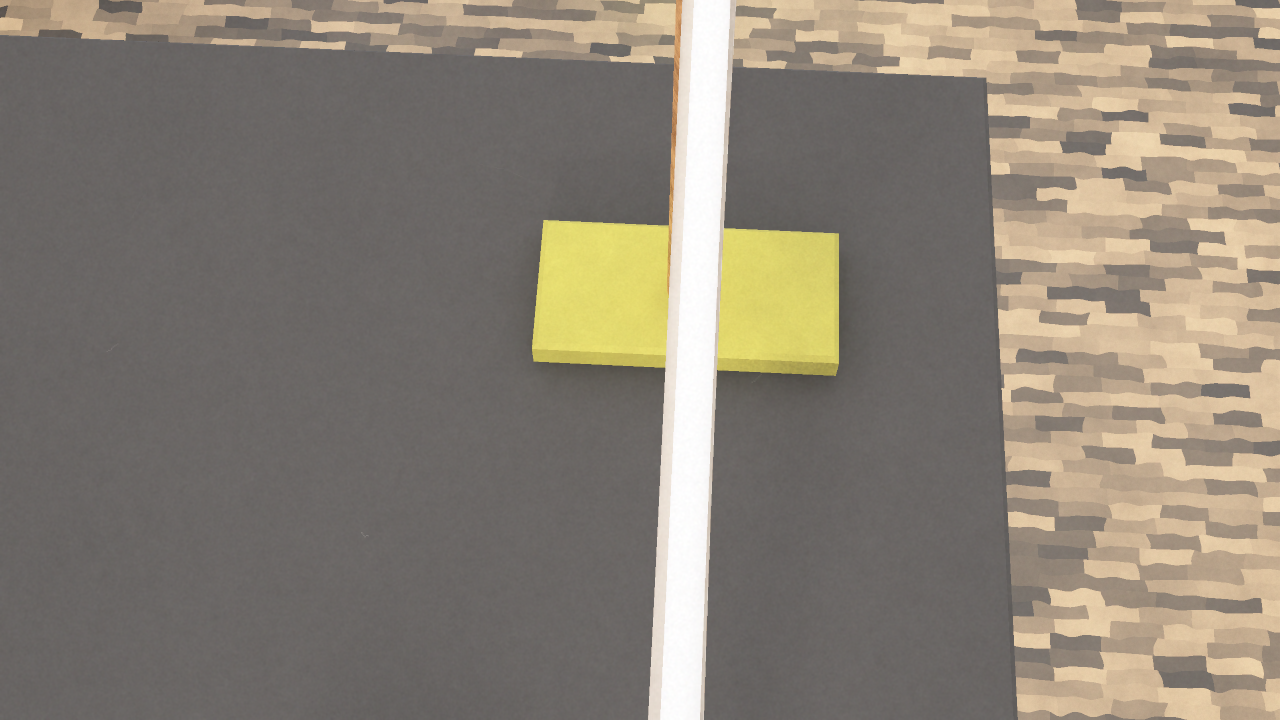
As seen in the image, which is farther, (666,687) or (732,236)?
(732,236)

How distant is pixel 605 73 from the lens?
25.94 inches

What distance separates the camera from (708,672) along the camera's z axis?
551mm

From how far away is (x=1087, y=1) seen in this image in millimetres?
1621

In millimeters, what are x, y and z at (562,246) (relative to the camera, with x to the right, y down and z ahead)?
(-30, -44, 607)

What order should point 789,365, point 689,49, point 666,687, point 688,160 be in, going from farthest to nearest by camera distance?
point 789,365
point 689,49
point 688,160
point 666,687

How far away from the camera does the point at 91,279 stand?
61.8cm

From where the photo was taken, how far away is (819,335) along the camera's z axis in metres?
0.590

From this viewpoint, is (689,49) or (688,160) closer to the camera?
(688,160)

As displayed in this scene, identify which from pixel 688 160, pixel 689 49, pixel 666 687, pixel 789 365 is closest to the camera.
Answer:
pixel 666 687

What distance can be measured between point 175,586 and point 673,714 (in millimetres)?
356

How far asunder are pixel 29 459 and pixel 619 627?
0.747 ft

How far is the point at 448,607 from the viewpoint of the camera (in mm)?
561

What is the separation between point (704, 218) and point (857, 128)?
0.387 metres

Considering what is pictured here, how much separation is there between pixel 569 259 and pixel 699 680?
36.1cm

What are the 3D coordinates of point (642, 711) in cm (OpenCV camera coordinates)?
(0.1, 12.1, 54.6)

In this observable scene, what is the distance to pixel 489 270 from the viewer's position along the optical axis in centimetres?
61.9

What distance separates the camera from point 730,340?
590 millimetres

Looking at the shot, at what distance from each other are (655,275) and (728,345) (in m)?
0.040

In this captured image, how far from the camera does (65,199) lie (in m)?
0.633

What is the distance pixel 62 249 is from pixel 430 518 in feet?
0.617

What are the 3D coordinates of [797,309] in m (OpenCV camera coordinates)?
(0.059, -0.019, 0.595)
